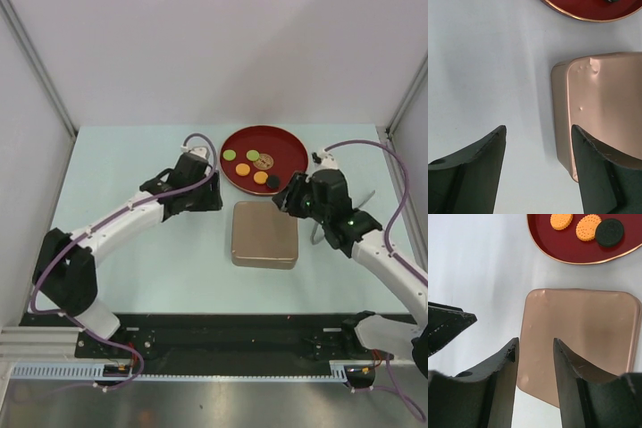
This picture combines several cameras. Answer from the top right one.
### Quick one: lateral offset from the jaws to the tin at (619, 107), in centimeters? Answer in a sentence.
The TCP must translate sideways to align with the tin at (619, 107), by 11.7 centimeters to the right.

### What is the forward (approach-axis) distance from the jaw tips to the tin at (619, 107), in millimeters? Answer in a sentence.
The tin at (619, 107) lies ahead of the gripper tips, along the gripper axis, by 79 millimeters.

